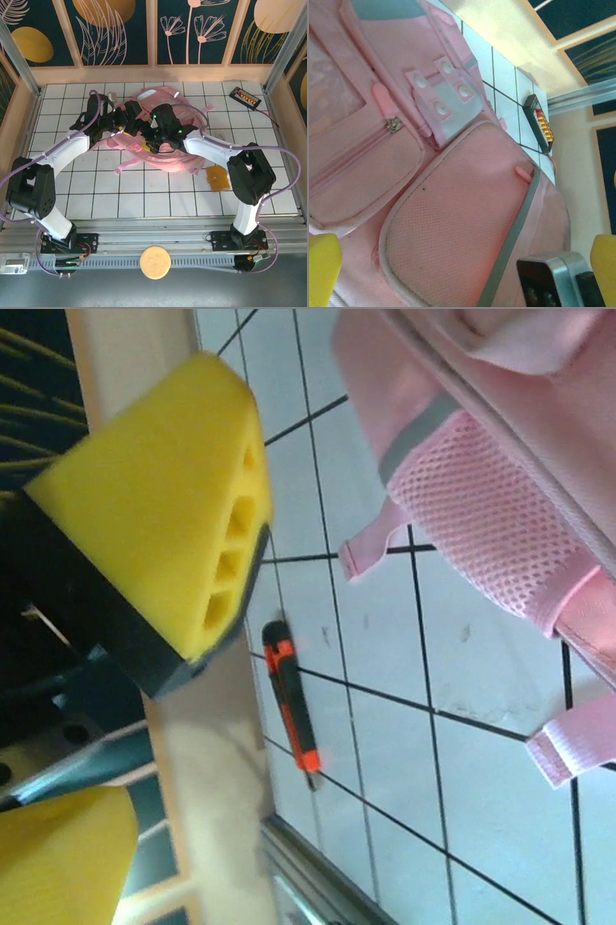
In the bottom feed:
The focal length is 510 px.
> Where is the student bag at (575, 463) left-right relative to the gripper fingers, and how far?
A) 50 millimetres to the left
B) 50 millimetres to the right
B
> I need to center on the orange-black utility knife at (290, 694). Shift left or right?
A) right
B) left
B
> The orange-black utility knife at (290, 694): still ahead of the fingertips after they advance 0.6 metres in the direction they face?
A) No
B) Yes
A
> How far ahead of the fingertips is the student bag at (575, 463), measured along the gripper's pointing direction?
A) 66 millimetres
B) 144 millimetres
A
